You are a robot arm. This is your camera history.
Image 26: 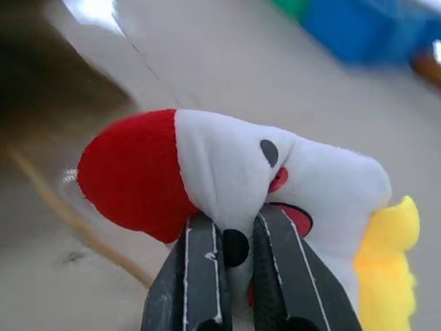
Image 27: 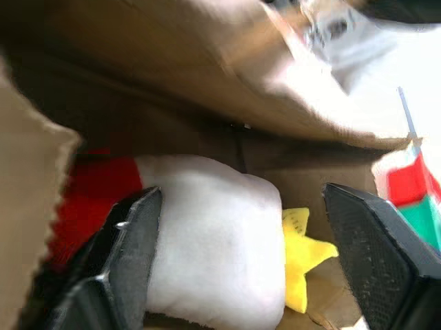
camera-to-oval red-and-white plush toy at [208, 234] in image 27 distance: 4.1 inches
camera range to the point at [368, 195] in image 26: 4.3 inches
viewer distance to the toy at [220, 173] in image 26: 3.4 inches
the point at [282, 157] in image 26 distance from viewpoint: 3.9 inches
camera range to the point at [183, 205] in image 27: 4.1 inches
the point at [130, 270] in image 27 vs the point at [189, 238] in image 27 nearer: The point at [130, 270] in image 27
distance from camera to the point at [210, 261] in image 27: 3.9 inches
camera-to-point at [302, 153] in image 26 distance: 4.1 inches
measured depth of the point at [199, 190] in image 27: 4.3 inches
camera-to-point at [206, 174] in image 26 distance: 3.4 inches
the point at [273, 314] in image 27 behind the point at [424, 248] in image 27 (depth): 1.9 inches
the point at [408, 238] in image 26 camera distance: 4.6 inches
